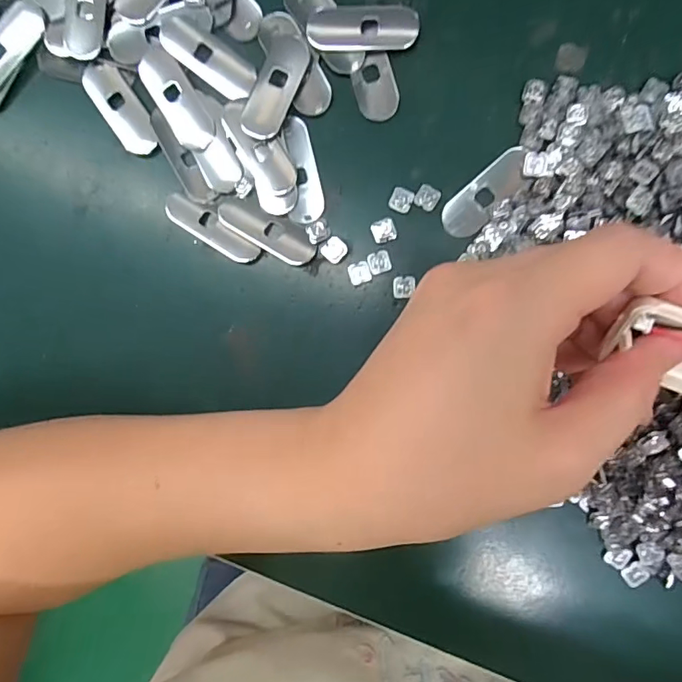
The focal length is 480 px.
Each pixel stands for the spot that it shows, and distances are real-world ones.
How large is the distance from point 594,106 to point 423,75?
0.077 metres

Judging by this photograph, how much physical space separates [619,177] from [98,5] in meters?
0.251

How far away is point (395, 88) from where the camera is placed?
224 millimetres

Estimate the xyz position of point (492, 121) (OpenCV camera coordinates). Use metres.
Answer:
(0.069, -0.100, 0.220)

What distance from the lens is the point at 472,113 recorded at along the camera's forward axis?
221mm

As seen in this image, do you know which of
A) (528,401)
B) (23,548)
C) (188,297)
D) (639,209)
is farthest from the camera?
(188,297)

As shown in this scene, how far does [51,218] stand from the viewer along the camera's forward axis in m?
0.244

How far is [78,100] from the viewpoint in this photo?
23.8 cm

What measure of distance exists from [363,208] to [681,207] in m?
0.137

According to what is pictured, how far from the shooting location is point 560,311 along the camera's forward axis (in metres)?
0.117

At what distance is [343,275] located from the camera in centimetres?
23.0

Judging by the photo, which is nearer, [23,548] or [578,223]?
[23,548]

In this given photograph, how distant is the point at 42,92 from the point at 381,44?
168mm

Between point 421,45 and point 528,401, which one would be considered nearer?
point 528,401

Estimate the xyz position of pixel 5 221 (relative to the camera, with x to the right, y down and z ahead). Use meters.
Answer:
(-0.171, -0.061, 0.246)

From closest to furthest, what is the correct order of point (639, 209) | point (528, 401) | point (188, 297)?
point (528, 401)
point (639, 209)
point (188, 297)

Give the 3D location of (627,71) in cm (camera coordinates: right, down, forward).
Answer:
(12.9, -12.1, 21.6)

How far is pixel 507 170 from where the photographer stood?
22.0 centimetres

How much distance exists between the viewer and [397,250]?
0.227m

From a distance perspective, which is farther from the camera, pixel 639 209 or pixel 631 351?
pixel 639 209

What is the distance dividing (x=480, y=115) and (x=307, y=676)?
259 mm

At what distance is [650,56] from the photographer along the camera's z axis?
0.706 feet

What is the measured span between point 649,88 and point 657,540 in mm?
201
